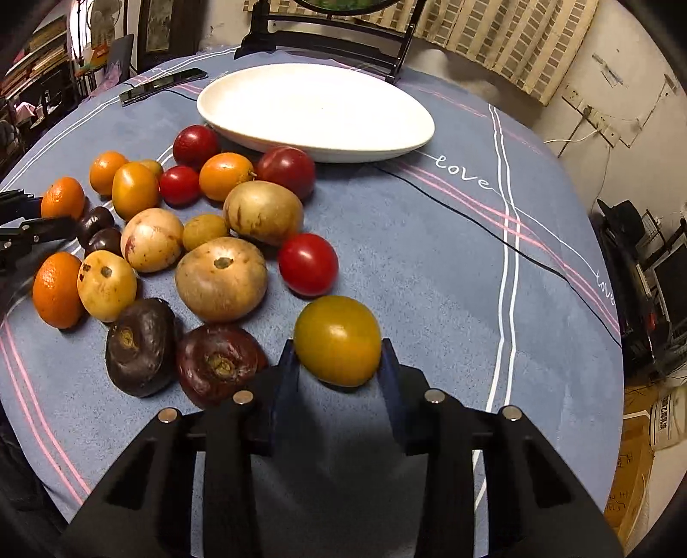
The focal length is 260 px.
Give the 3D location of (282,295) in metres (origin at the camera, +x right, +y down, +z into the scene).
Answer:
(-0.031, 0.008, 0.138)

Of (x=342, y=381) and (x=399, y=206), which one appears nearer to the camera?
(x=342, y=381)

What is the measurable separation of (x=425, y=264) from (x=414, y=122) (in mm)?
189

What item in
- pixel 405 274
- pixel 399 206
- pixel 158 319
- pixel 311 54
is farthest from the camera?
pixel 311 54

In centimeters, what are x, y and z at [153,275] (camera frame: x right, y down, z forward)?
(-10.9, -0.3, 12.6)

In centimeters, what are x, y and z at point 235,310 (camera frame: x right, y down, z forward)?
(-4.5, 1.3, 10.7)

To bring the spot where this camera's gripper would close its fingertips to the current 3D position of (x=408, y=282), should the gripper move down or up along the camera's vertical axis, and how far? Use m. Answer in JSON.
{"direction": "up", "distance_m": 0.035}

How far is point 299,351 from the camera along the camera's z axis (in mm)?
105

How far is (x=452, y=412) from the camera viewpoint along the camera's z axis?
2.58 inches

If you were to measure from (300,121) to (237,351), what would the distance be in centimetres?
23.5

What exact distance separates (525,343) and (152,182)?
27.8 cm

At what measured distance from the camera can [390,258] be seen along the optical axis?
16.4 cm

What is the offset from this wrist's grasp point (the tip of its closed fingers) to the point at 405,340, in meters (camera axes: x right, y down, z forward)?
(0.034, -0.004, 0.008)

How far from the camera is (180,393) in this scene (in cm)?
9.9

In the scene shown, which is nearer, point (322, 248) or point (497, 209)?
point (322, 248)

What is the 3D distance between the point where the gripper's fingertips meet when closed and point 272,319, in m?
0.039

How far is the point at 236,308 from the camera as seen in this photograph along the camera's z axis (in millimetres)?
107

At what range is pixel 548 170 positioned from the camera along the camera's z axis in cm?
33.2

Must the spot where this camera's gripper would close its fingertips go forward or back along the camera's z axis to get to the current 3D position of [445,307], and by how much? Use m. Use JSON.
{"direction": "forward", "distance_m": 0.023}

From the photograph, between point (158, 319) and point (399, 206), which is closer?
point (158, 319)

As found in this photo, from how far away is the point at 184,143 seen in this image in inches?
6.00

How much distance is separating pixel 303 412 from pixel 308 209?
12.6 centimetres

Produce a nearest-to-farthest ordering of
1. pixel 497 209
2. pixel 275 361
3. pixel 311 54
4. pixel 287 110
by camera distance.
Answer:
pixel 275 361, pixel 497 209, pixel 287 110, pixel 311 54

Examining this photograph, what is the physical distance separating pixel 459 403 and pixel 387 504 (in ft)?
0.237

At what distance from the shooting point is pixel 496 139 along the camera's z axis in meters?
0.328

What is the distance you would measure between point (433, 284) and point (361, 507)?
0.134 m

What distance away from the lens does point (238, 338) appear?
105 mm
